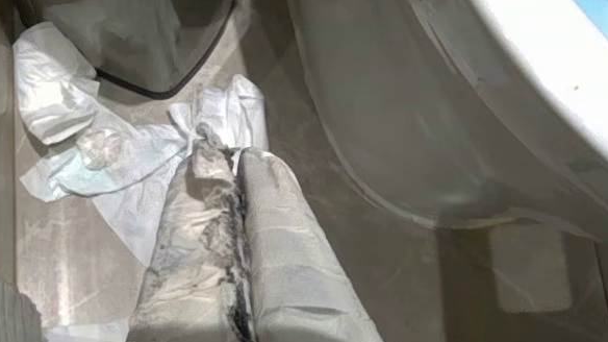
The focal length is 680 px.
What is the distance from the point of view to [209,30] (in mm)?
722

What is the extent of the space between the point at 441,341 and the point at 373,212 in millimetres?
146

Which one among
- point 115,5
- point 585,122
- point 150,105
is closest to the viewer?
point 585,122

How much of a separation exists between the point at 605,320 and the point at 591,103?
545 mm

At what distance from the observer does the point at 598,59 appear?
27.1 cm

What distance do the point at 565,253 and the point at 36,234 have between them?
1.804ft

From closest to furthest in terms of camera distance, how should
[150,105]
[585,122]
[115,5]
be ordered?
[585,122] < [115,5] < [150,105]

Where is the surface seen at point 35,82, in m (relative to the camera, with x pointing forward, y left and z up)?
(0.679, 0.281, 0.094)

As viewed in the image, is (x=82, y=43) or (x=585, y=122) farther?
(x=82, y=43)

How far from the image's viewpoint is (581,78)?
0.269m

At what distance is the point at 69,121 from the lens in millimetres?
675

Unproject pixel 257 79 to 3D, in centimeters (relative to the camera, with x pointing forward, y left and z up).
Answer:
(77.8, 5.5, 10.3)

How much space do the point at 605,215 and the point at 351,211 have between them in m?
0.450

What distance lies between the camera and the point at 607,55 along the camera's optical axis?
0.272 meters

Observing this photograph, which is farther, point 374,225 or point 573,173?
point 374,225

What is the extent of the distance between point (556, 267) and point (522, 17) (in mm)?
538

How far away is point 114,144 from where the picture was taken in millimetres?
700

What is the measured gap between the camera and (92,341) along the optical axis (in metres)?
0.643

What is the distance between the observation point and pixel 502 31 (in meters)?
0.268

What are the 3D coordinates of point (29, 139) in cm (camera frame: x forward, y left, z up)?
(68.9, 29.3, 3.5)

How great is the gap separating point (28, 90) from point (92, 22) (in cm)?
11.7

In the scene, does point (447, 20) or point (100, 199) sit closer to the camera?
point (447, 20)

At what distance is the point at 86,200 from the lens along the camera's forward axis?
0.689 metres
